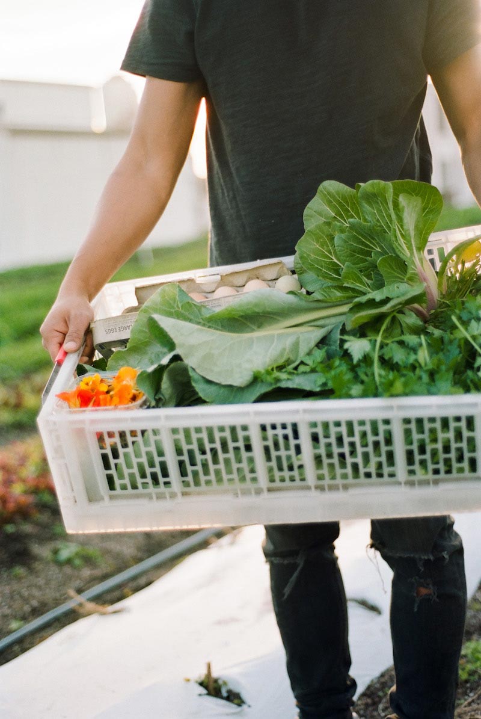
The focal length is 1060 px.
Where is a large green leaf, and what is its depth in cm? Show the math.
Location: (237, 349)
Endpoints: (150, 321), (327, 333)
Size in the image = sqrt((327 - 150)^2 + (333 - 321)^2) = 177 px
Actual size: about 20.7 cm
Depth = focal length * actual size / size in the image = 1060 * 20.7 / 177 = 124.0 cm
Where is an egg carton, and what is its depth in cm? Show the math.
Location: (191, 283)
Endpoints: (91, 325), (292, 262)
Size in the image = sqrt((292 - 91)^2 + (325 - 262)^2) = 211 px
Actual size: about 29.5 cm
Depth = focal length * actual size / size in the image = 1060 * 29.5 / 211 = 148.2 cm
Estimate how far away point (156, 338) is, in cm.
126.8
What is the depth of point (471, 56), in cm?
144.9
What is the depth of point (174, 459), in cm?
117.2
